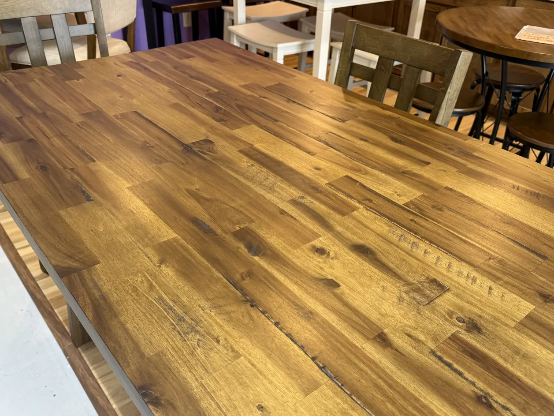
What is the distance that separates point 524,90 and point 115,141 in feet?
6.67

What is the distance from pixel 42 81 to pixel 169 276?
108 centimetres

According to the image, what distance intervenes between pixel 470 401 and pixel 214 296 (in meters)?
0.37

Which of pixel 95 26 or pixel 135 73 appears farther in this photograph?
pixel 95 26

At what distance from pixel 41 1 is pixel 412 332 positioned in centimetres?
177

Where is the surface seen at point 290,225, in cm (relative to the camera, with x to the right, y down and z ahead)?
(3, 3, 90)

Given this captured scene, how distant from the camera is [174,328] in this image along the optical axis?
0.67 meters

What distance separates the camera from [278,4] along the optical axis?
142 inches

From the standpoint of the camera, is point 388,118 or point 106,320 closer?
point 106,320

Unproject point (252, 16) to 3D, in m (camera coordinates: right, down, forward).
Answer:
(-0.16, -1.30, 3.24)

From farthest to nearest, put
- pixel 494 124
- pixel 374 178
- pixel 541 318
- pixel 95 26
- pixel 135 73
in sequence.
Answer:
pixel 494 124 → pixel 95 26 → pixel 135 73 → pixel 374 178 → pixel 541 318

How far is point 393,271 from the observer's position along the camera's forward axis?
0.79 metres

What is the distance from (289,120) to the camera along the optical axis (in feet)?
4.34

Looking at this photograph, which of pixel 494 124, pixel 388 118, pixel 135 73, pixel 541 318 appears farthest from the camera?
pixel 494 124

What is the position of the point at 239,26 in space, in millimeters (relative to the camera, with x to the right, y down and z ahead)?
(-235, -1143, 2998)

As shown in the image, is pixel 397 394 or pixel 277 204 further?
pixel 277 204

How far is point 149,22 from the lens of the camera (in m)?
3.41

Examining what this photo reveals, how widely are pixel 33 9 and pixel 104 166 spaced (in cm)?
105

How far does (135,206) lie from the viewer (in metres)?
0.93

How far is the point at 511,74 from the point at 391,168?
1.68 meters

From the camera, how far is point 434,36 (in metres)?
3.54

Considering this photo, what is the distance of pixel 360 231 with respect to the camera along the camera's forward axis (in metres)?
0.89

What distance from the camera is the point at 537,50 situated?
183cm
